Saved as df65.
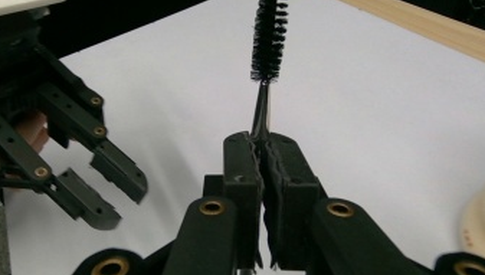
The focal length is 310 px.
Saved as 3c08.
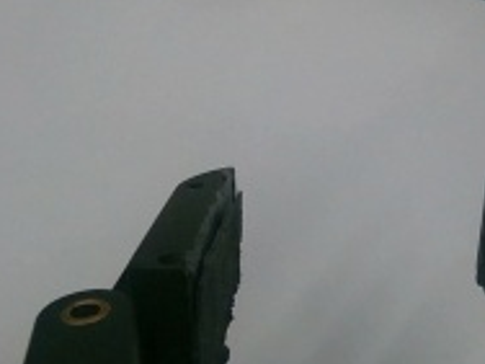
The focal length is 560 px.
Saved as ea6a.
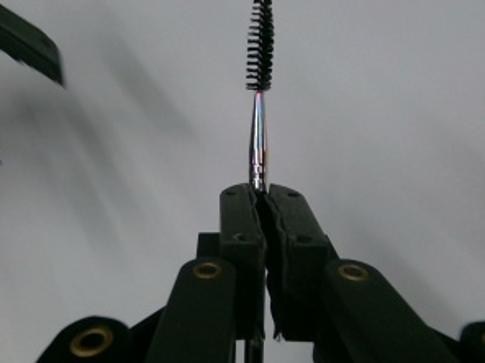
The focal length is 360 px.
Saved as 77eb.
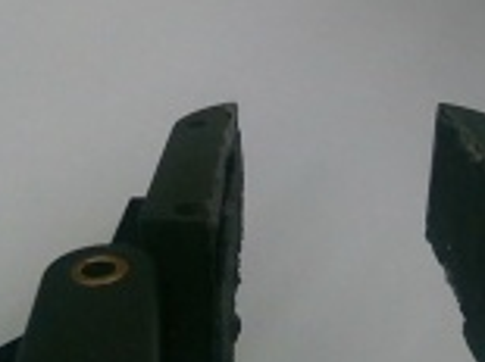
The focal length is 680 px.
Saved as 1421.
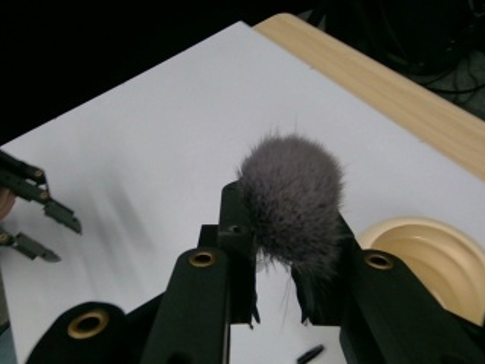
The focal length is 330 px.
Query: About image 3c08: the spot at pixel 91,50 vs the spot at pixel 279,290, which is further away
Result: The spot at pixel 91,50.
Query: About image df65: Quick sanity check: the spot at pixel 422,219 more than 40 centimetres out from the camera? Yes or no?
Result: No.
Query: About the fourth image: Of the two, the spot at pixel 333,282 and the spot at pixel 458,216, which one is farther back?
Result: The spot at pixel 333,282.
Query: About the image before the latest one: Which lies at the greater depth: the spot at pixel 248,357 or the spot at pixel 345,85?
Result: The spot at pixel 345,85.
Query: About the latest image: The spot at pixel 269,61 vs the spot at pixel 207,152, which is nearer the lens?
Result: The spot at pixel 207,152.
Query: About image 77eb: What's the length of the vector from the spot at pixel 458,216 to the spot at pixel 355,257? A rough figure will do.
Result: About 12 centimetres.
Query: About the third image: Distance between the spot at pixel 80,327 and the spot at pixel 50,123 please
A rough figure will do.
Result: About 25 centimetres.
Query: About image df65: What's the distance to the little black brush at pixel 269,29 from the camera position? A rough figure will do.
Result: About 9 centimetres.
